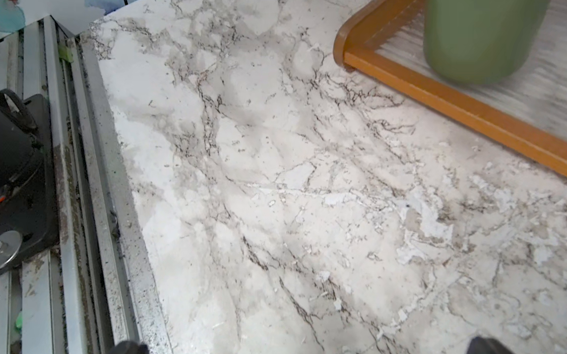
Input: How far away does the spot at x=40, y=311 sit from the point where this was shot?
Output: 24 centimeters.
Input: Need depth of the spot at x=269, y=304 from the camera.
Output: 21 centimeters.
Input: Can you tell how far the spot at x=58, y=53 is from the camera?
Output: 45 centimeters.
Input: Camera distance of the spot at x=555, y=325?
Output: 17 centimeters.
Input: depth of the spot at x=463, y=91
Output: 25 centimeters.
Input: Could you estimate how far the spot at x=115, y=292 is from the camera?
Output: 25 centimeters.
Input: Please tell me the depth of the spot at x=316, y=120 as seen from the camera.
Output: 28 centimeters.
